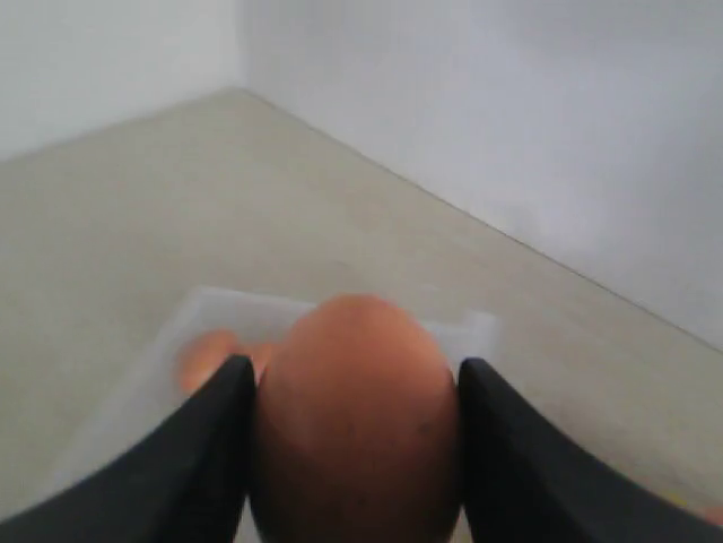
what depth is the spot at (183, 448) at It's 8.1 centimetres away.
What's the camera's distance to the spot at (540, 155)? The camera is 54.3 centimetres from the spot at (540, 155).
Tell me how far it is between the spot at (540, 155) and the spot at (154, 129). Best guess: 57.5 centimetres.
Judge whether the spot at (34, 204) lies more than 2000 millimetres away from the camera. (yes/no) no
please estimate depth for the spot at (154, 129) Around 84.1 centimetres.
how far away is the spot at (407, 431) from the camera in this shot The spot at (407, 431) sits about 9.4 centimetres away.
